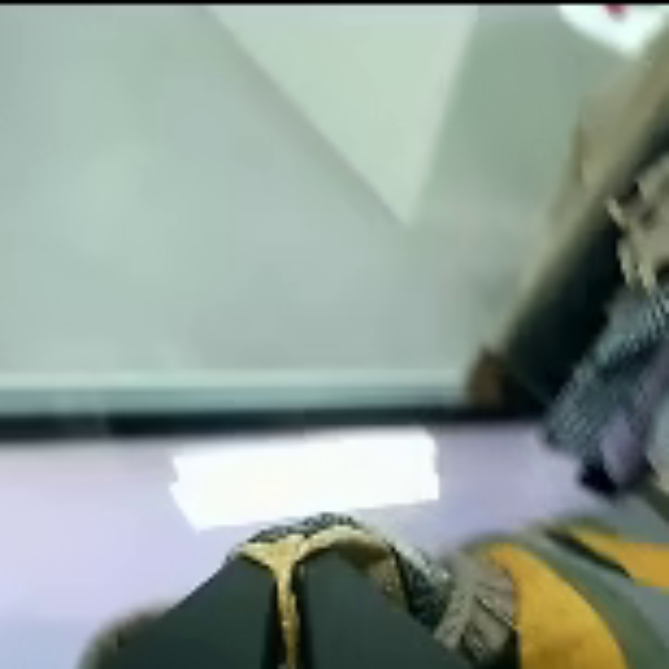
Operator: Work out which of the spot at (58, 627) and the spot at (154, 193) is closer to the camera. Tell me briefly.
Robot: Going with the spot at (58, 627).
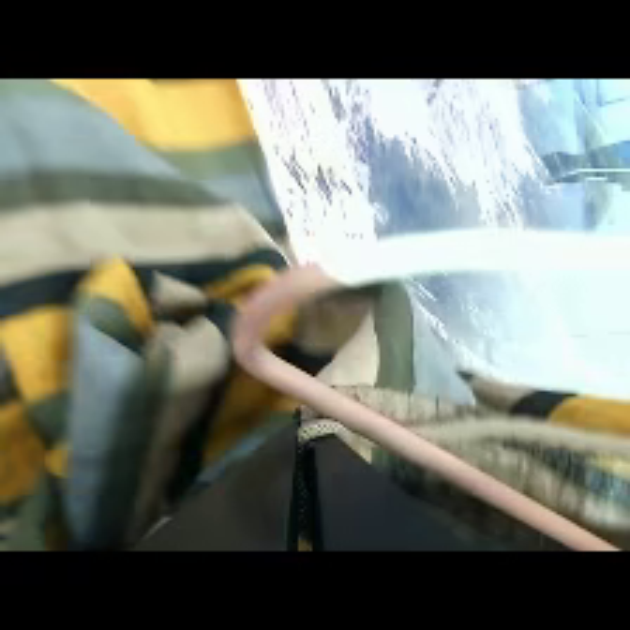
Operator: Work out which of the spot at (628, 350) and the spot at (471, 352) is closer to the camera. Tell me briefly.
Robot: Going with the spot at (471, 352).
